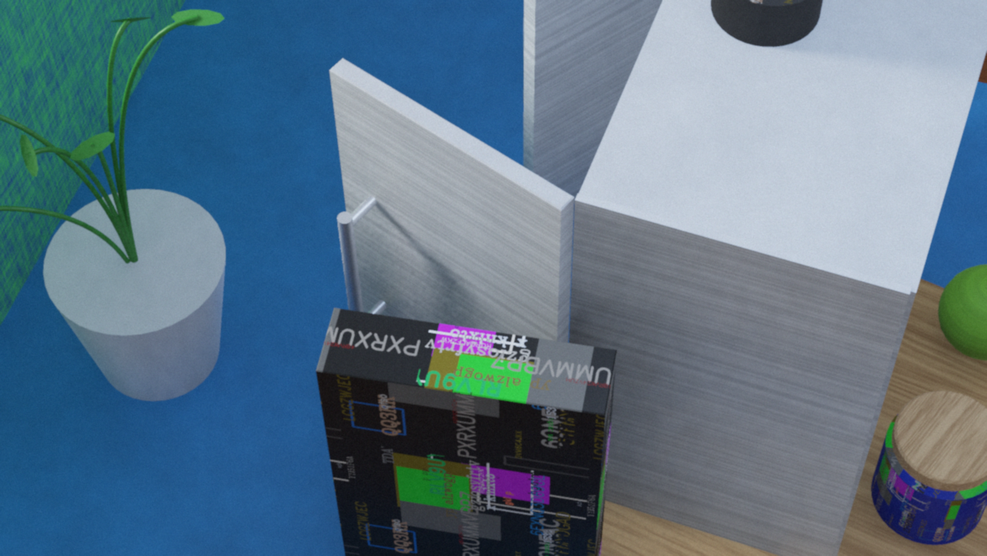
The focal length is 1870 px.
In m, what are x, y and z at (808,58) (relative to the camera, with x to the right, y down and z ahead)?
(0.214, -0.149, 1.267)

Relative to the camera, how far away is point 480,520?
4.428 ft

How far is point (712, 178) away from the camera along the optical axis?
3.960 feet

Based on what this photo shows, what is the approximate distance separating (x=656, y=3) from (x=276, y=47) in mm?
427

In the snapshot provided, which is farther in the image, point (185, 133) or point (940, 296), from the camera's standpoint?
point (185, 133)

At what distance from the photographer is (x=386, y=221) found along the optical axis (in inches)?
53.57

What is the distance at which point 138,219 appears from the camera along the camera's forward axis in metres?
1.499

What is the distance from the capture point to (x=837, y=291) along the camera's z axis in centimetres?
117.4

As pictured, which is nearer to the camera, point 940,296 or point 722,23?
point 722,23

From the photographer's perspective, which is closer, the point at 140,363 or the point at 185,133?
the point at 140,363

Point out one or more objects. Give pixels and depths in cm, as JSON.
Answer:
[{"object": "jar", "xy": [933, 468], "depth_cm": 139.3}]

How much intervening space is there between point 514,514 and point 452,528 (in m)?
0.058

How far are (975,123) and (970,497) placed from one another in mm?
449

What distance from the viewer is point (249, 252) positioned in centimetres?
164.0

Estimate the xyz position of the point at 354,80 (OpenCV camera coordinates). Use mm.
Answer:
(-94, -133, 1259)

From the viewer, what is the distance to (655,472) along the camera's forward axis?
1.429 meters

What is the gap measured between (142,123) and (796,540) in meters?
0.718

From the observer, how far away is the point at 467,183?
1.248 meters
